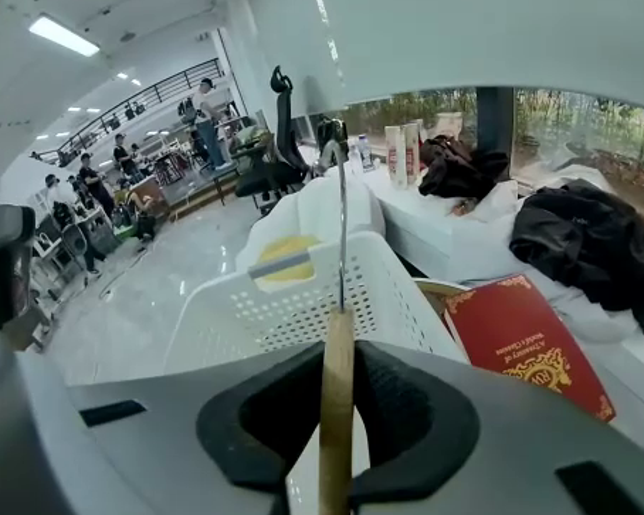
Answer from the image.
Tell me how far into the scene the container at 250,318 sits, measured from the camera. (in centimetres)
30 centimetres

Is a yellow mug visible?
nope

